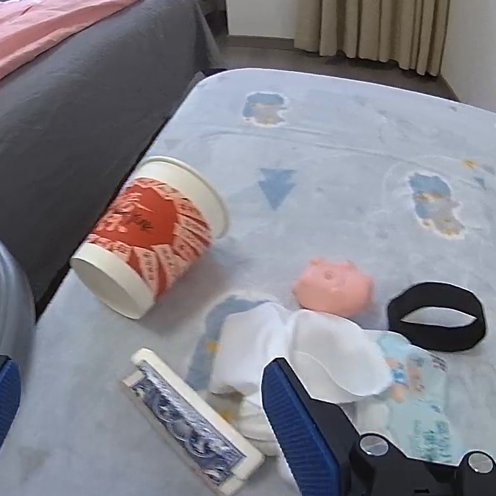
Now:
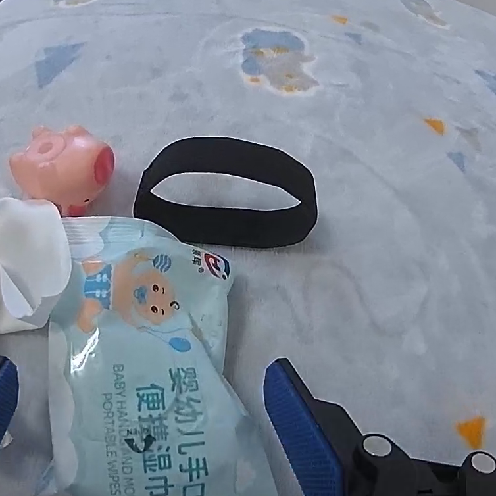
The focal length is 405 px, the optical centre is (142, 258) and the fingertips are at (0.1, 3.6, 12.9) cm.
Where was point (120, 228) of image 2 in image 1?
[390, 339]
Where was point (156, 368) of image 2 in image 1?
[430, 421]
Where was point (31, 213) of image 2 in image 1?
[336, 325]
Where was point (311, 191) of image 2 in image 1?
[482, 317]
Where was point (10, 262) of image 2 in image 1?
[317, 358]
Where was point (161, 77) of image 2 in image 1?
[364, 215]
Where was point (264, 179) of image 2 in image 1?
[463, 310]
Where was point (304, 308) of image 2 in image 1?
[473, 389]
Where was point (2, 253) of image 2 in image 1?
[308, 351]
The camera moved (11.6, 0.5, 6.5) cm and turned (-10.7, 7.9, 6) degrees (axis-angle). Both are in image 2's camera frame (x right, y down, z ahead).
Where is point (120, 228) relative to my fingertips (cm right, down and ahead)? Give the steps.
In image 1: (390, 339)
Lens distortion: too large to triangulate
Estimated depth ≈ 13.8 cm
Right of the camera = (x - centre x) · depth / focal length = (120 - 142) · 13.8 / 405 = -0.7 cm
Down from the camera = (y - centre y) · depth / focal length = (228 - 258) · 13.8 / 405 = -1.0 cm
Offset = (right, down, depth) - fingertips = (-0.7, -1.0, 13.8) - (0.1, 3.6, 12.9) = (-0.8, -4.6, 0.9) cm
If I closed now, would that point be between the fingertips? no
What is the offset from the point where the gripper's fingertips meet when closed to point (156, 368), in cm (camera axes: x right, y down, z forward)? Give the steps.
In image 1: (430, 421)
Lens distortion: too large to triangulate
Estimated depth ≈ 10.6 cm
Right of the camera = (x - centre x) · depth / focal length = (156 - 142) · 10.6 / 405 = 0.4 cm
Down from the camera = (y - centre y) · depth / focal length = (368 - 258) · 10.6 / 405 = 2.9 cm
Offset = (right, down, depth) - fingertips = (0.4, 2.9, 10.6) - (0.1, 3.6, 12.9) = (0.3, -0.7, -2.3) cm
If I closed now, would that point be between the fingertips? maybe
